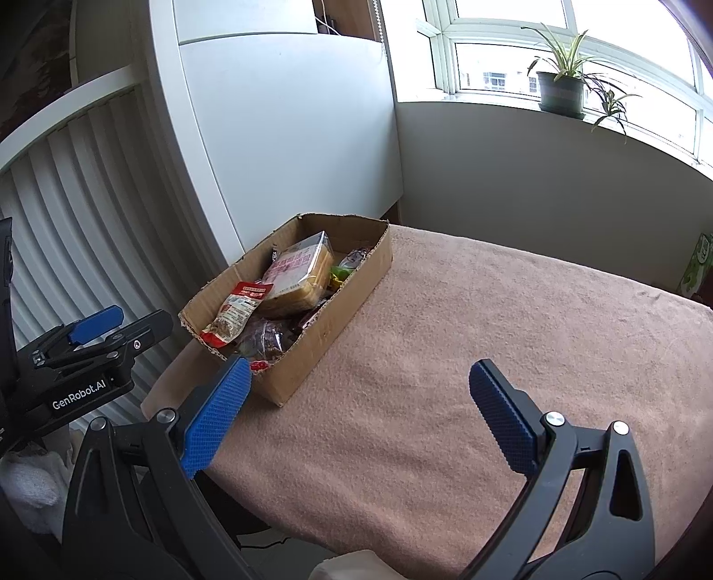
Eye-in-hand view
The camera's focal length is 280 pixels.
In the depth comparison of pixel (x=158, y=189) and pixel (x=401, y=198), the closer one is pixel (x=158, y=189).
A string stretched from pixel (x=213, y=386) to pixel (x=401, y=198) would measure 915 millimeters.
Pixel (x=403, y=103) appears at a camera distance of 692 millimeters.
Relative to the camera, pixel (x=213, y=386) sits at a depth of 80 millimeters.
The distance from pixel (x=393, y=140) to pixel (x=318, y=422) is 778 millimeters.
Compared with pixel (x=311, y=131), pixel (x=393, y=140) is farther from the lens by 283 millimeters.
